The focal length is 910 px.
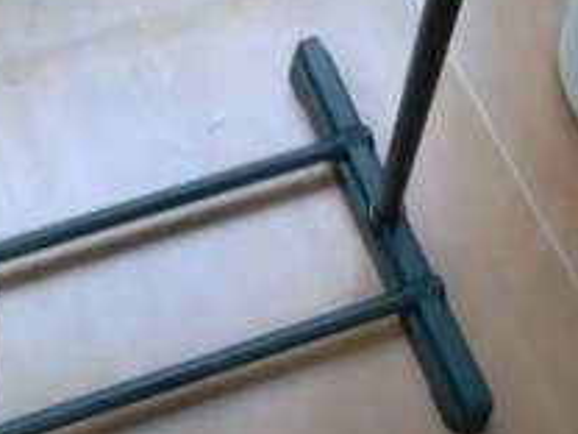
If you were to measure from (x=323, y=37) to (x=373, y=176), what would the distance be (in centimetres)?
17.5

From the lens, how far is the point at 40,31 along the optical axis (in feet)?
3.010

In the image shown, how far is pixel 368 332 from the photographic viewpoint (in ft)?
2.545

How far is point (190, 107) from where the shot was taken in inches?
34.52

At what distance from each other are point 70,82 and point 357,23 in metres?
0.288

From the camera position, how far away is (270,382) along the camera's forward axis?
75.1 cm

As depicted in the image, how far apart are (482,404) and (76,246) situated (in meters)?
0.375

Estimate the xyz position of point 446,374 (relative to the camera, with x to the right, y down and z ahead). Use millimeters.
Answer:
(129, 130, 739)

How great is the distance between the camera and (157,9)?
936mm

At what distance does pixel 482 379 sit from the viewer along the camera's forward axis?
2.429ft

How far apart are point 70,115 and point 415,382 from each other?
0.407m

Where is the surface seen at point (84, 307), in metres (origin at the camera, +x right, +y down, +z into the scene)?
(-0.176, 0.079, 0.774)

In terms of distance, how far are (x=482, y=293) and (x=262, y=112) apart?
0.267 meters

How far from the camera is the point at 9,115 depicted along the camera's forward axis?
865 mm

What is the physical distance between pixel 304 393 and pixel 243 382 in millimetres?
52

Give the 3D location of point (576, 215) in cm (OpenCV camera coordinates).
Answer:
(26.3, 0.1, 84.0)

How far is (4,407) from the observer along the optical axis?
729mm

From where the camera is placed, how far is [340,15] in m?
0.937
